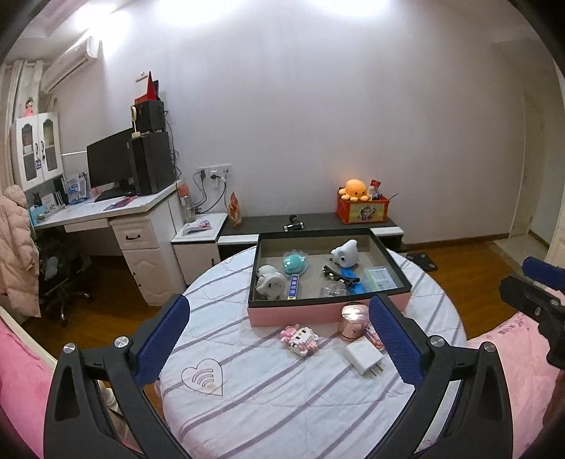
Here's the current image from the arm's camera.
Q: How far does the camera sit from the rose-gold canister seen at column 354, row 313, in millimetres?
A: 299 mm.
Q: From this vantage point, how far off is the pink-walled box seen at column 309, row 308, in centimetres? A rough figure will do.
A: 33 cm.
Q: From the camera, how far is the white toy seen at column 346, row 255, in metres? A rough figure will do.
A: 0.44 m.
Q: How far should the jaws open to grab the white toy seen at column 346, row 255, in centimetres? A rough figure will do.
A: 6 cm.
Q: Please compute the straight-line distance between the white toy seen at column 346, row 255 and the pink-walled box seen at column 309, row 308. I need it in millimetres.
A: 165 mm.
